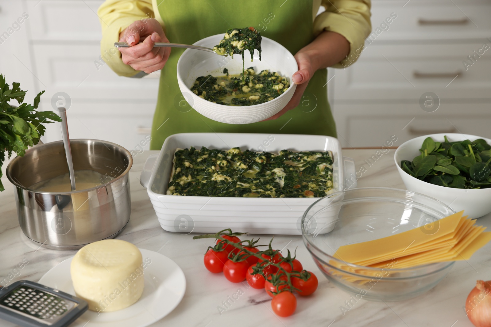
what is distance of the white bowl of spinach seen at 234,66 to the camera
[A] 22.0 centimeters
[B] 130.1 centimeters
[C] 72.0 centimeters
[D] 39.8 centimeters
[B]
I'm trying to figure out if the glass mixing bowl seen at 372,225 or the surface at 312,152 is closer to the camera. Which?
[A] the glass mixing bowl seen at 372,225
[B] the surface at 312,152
[A]
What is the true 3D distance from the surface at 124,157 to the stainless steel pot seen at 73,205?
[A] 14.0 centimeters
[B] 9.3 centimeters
[A]
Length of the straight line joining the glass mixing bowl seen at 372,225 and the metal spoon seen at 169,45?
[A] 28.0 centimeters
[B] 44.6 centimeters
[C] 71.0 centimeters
[B]
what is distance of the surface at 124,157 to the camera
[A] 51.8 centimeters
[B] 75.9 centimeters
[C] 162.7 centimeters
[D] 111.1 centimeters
[D]
